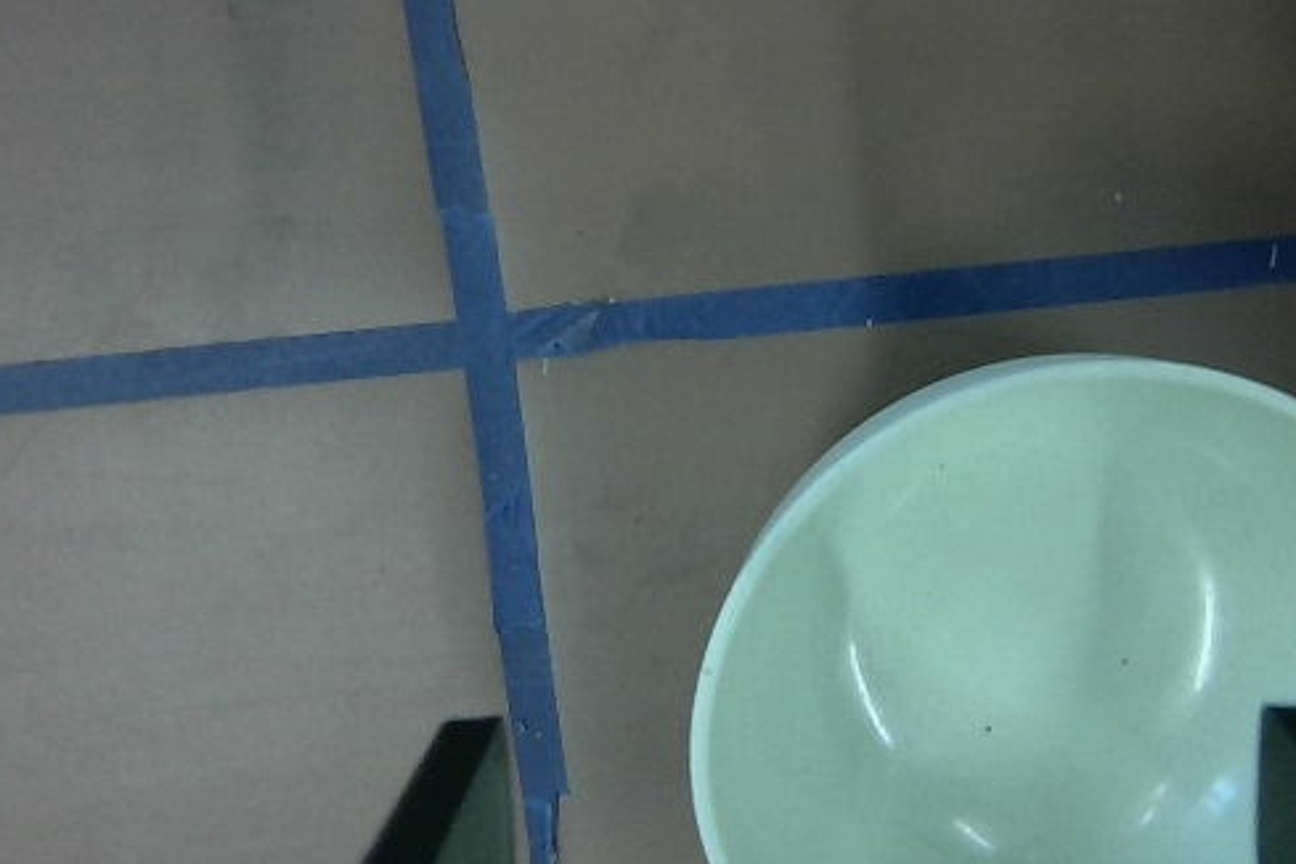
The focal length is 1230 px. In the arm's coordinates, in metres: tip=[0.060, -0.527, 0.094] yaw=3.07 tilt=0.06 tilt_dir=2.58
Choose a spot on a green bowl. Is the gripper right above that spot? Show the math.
Green bowl: pixel (1005, 640)
Spot straight below the gripper: (823, 529)
Error right in the picture ≈ 0.038 m
Error up in the picture ≈ -0.029 m
Picture right, in the arm's axes = (cos(yaw), sin(yaw)) = (cos(3.07), sin(3.07)) = (-0.997, 0.072)
Picture up, in the arm's axes = (-sin(yaw), cos(yaw)) = (-0.072, -0.997)
Move = error right × picture right + error up × picture up = 0.038 × (-0.997, 0.072) + (-0.029) × (-0.072, -0.997) = (-0.036, 0.032) m
New position = tip + move = (0.060, -0.527) + (-0.036, 0.032) = (0.024, -0.495) m
Length of the move = √((-0.036)² + 0.032²) = 0.048 m
Lined up (within 0.02 m)? 0.048 ≥ 0.02, so no
